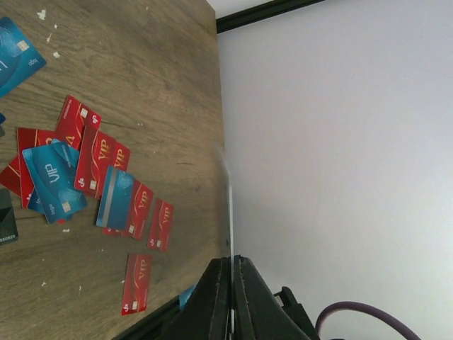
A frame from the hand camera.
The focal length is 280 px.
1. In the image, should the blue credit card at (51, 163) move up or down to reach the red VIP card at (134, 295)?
Down
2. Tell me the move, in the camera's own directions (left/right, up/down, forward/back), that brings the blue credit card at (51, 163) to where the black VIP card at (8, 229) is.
1.5cm left / 6.8cm down / 4.3cm back
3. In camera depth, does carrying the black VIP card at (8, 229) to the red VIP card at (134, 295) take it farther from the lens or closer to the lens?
Farther
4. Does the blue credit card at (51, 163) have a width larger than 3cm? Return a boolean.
True
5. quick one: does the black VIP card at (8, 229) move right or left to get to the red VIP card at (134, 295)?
Right
